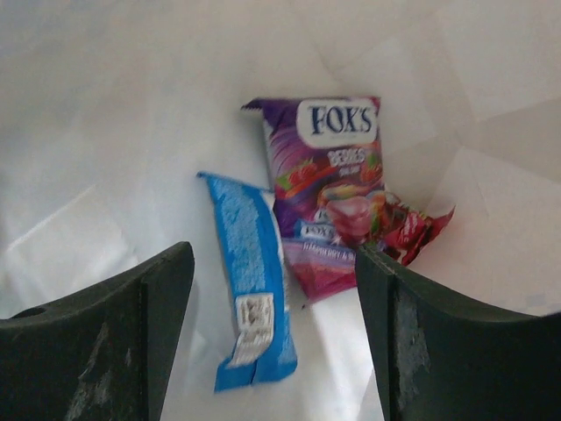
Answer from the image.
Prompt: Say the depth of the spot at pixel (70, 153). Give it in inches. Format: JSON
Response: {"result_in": 7.0}

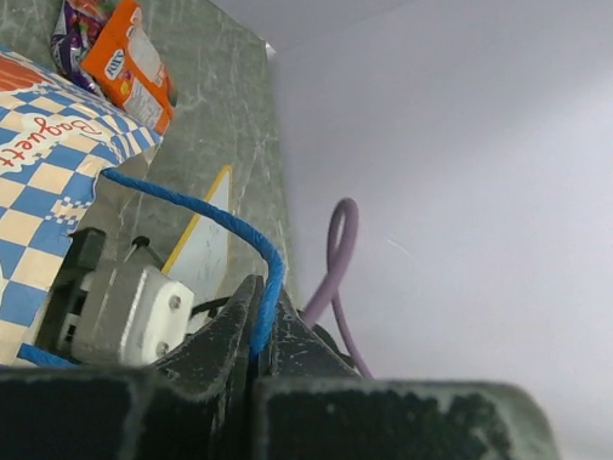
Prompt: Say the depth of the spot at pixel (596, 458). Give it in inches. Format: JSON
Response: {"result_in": 30.8}

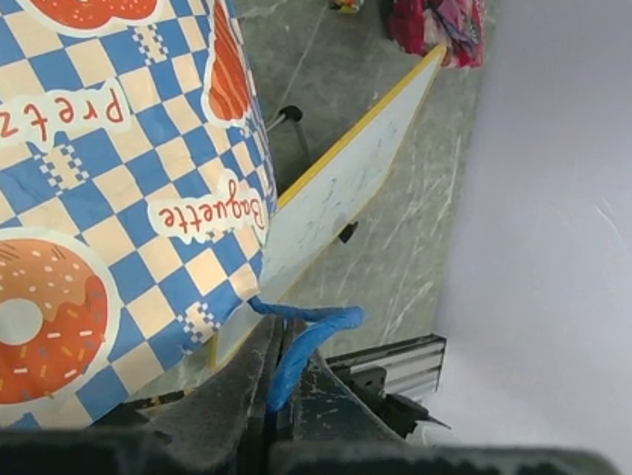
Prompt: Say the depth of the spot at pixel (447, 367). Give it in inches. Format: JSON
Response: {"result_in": 38.6}

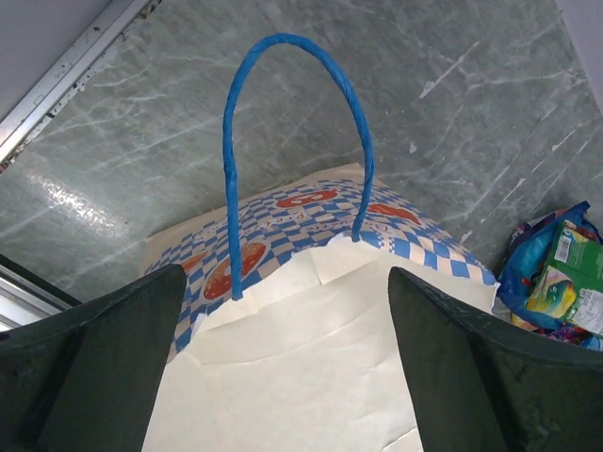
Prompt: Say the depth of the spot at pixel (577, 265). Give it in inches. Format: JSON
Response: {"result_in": 20.9}

